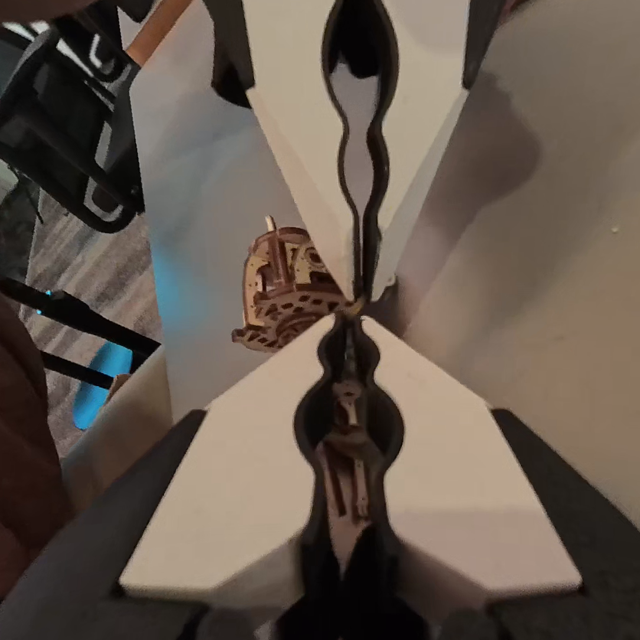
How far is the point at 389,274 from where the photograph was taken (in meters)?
0.152

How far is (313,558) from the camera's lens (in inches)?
2.70

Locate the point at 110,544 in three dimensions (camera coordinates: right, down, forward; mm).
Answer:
(-30, 34, 69)

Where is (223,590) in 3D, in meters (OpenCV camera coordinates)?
(-0.013, 0.037, 0.061)

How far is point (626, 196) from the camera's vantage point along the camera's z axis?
14.7cm

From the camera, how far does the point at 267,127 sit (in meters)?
0.137

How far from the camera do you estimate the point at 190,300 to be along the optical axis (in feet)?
1.008

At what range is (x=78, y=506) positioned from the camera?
0.386 metres

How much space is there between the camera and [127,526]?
7.1 centimetres

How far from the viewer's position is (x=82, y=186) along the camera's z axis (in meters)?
1.289

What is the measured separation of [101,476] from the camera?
0.380m

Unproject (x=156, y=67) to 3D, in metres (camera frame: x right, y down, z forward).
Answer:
(-0.190, -0.291, 0.619)
